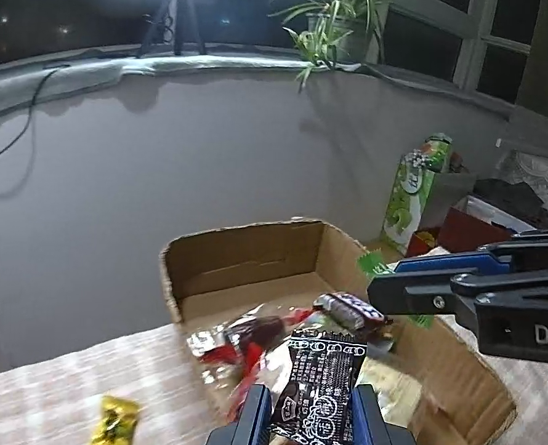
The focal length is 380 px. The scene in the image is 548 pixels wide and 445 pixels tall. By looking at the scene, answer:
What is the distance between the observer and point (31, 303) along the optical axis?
0.597m

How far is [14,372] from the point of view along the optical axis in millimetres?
237

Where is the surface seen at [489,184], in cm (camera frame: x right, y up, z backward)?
(62.7, 13.7, -99.1)

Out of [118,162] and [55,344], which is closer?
[118,162]

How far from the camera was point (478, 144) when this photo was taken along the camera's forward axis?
1.014 meters

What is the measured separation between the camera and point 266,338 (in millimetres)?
253

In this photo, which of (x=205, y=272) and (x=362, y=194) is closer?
(x=205, y=272)

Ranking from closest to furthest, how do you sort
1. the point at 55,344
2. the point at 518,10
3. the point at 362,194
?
the point at 55,344 < the point at 362,194 < the point at 518,10

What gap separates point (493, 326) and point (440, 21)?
80.29 inches

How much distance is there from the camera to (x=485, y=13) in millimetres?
1678

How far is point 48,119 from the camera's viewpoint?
19.79 inches

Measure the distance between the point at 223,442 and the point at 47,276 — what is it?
650mm

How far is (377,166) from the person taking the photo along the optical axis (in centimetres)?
87.1

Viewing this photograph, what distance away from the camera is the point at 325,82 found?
70.7 cm

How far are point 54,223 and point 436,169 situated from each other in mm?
803

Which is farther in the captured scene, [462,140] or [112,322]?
[462,140]

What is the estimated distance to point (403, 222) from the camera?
36.12 inches

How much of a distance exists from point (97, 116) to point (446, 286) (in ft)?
1.870

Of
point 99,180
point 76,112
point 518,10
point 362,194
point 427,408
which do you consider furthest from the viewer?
point 518,10

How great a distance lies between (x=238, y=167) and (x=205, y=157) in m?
0.070

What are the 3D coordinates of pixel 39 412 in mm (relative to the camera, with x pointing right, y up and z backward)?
(-175, -124, -209)

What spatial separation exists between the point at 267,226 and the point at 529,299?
0.271m

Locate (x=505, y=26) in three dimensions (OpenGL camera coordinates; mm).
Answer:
(1255, 1220, -1682)
